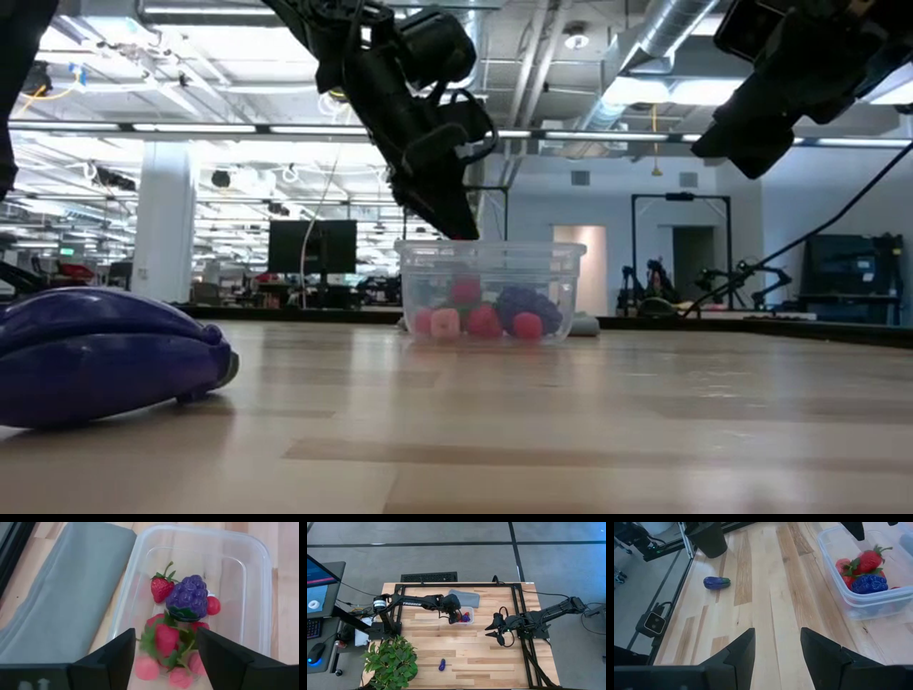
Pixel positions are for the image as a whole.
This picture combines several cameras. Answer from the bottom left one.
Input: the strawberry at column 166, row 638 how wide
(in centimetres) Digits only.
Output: 2.2
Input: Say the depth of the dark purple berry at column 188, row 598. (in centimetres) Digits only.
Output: 16.1
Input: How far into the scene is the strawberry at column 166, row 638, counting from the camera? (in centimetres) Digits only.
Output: 15.0
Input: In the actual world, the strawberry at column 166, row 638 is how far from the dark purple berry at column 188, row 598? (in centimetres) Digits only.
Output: 4.8
